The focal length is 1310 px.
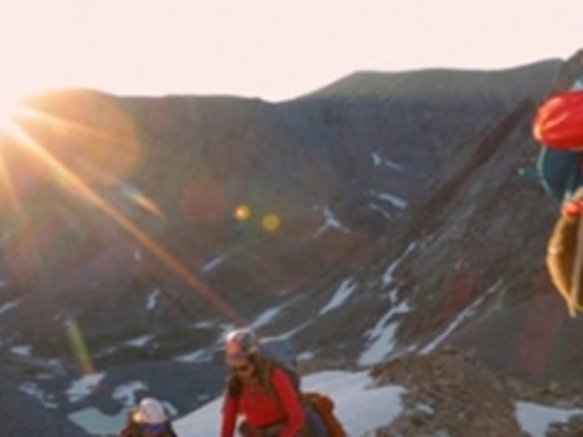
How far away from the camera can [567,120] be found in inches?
191

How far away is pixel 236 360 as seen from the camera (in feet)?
45.2

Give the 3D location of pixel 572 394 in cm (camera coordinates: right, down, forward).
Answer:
(651, 409, 2990)

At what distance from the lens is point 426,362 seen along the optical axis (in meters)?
29.6

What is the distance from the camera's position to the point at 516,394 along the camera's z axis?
28.1 metres

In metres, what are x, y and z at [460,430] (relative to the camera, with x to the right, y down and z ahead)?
(3.31, 4.16, 25.35)

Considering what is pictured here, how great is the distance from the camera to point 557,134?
16.0 feet

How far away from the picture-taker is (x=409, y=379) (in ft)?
93.0

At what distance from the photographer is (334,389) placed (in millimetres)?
30313

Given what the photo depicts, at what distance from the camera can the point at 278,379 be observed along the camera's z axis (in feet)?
45.8

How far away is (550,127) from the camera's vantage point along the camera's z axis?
4.94m

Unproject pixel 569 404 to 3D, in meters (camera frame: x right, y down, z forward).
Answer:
(6.05, 4.04, 28.03)
